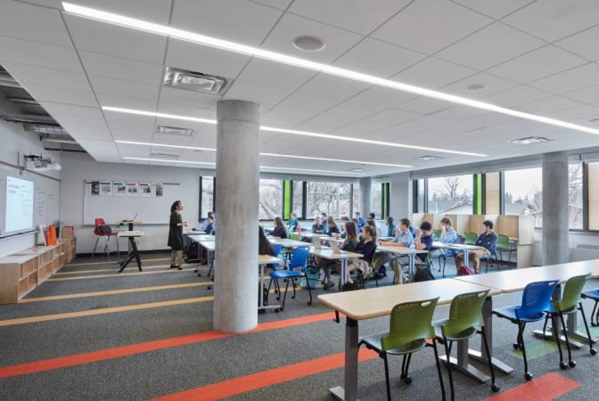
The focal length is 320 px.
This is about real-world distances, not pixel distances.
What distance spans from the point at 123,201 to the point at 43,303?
220 inches

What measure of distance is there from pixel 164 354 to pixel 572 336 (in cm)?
473

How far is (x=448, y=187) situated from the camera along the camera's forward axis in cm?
1131

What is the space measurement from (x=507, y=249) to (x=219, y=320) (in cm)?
772

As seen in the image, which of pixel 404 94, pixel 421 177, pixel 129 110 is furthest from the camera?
pixel 421 177

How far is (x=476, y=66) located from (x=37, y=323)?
5961 millimetres

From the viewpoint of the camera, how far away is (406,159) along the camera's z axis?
29.5 ft

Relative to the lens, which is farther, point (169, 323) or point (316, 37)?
point (169, 323)

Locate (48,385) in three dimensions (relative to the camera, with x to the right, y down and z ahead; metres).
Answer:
(-2.18, 1.61, 2.79)

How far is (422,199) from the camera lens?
40.3 ft

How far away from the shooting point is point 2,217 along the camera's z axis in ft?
17.1

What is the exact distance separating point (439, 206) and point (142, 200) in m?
10.2

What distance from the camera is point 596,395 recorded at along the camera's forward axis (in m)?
2.72

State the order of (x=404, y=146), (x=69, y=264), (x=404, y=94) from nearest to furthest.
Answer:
1. (x=404, y=94)
2. (x=404, y=146)
3. (x=69, y=264)

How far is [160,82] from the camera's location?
343 cm

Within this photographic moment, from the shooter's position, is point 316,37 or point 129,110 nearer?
point 316,37

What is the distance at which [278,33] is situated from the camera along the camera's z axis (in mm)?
2406

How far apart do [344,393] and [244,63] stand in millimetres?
2960

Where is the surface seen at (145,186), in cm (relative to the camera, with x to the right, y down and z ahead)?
(-502, -45, 1049)

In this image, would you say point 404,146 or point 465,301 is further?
point 404,146

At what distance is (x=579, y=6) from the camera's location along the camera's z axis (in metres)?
2.03

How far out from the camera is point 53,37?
2.48 meters

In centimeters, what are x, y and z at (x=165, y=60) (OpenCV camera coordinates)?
(-120, -126, 288)
